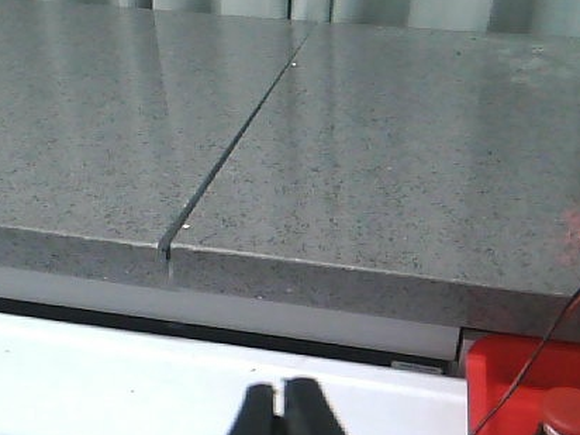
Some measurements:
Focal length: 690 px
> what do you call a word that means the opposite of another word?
An antonym
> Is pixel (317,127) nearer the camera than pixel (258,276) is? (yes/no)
No
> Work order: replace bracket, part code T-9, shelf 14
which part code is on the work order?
T-9
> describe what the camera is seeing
A speckled grey stone-like slab with a dark seam sits above a white surface, with part of a red container at the lower right and the dark gripper tip at the bottom.
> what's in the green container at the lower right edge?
That container is red, not green.
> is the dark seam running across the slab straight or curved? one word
Straight
